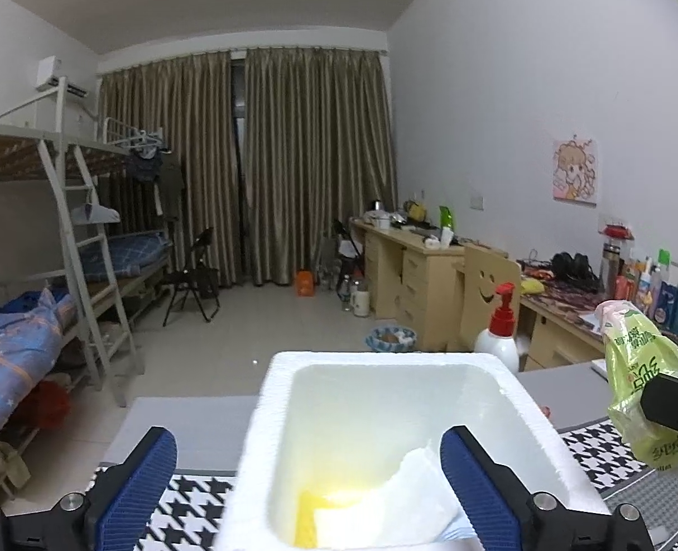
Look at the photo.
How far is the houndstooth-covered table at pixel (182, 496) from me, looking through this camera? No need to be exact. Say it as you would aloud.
Twenty-seven centimetres

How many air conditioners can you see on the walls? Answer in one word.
One

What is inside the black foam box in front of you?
The foam box is white, not black, and it has something white and something yellow inside.

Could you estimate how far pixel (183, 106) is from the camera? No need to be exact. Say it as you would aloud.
Three hundred eighteen centimetres

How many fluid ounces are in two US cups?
There are 16 US fluid ounces in two US cups.

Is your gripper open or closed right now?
My gripper is open, with a wide gap between its two blue-padded fingers.

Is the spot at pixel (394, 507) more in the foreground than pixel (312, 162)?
Yes

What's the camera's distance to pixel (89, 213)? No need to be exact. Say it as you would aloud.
One hundred fifty-three centimetres

